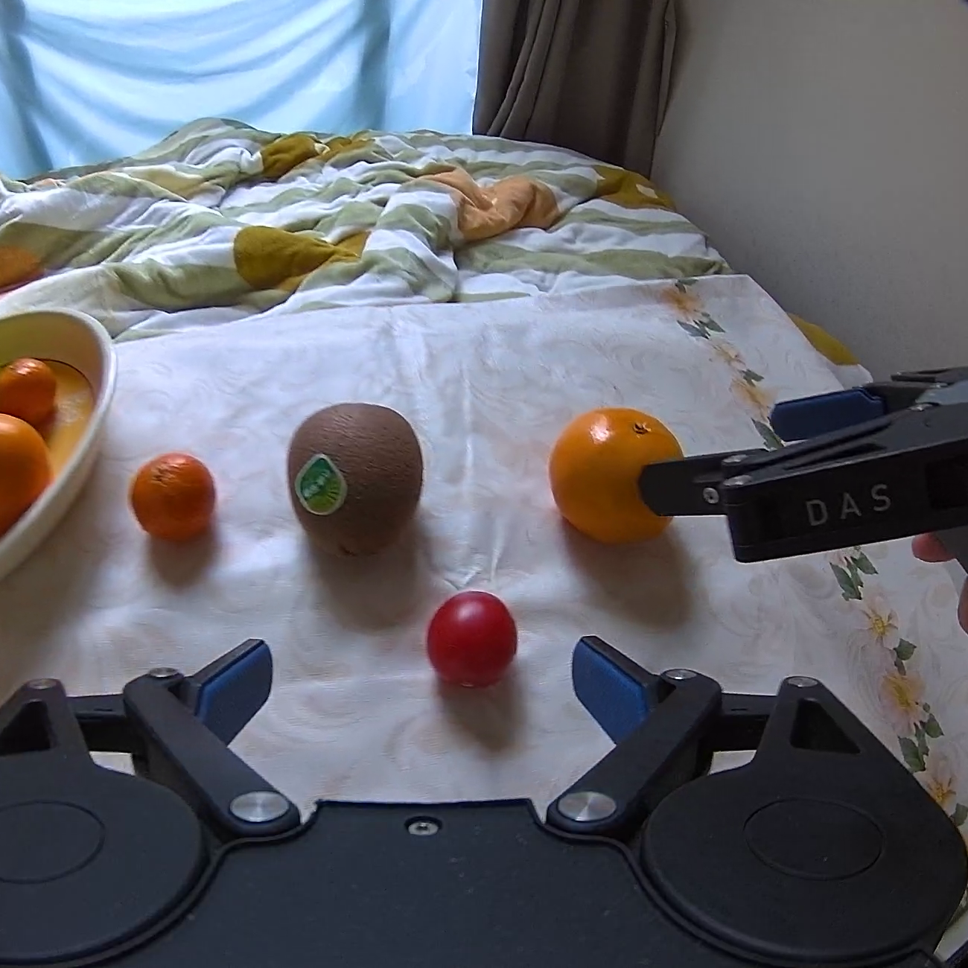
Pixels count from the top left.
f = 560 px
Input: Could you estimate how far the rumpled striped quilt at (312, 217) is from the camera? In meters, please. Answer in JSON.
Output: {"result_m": 0.729}
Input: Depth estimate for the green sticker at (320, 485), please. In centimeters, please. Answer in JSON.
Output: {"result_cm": 18.9}
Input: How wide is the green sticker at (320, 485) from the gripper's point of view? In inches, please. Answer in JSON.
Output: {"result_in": 0.7}
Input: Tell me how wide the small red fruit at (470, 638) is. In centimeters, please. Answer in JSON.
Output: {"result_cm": 3.0}
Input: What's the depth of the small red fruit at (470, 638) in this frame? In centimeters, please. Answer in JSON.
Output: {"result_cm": 17.3}
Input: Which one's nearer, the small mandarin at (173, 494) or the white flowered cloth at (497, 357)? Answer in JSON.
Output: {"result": "small mandarin"}
